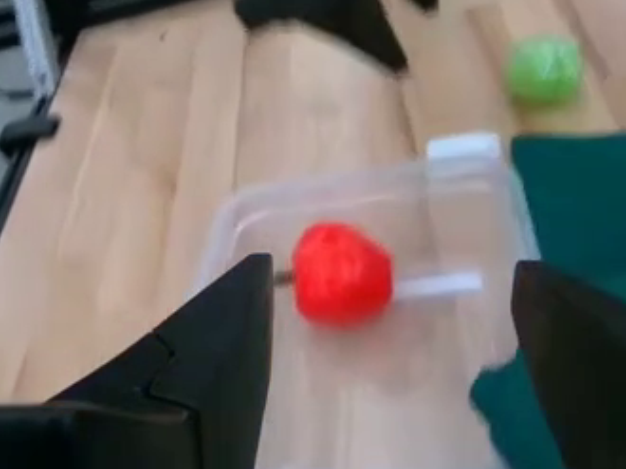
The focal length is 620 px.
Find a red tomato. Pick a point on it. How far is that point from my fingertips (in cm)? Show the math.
Where the fingertips would meet: pixel (388, 287), depth ~ 10.9 cm
Red tomato: pixel (340, 261), depth ~ 33.1 cm
Ahead = object depth - fingertip depth = 33.1 - 10.9 = 22.2 cm
Right of the fingertips ~ -0.4 cm
Down from the fingertips ~ 2.4 cm
Total distance = sqrt(ahead**2 + right**2 + down**2) = sqrt(22.2**2 + (-0.4)**2 + 2.4**2) = 22.3 cm
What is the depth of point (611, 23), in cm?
48.1
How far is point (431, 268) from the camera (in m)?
0.374
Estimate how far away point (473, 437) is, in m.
0.304
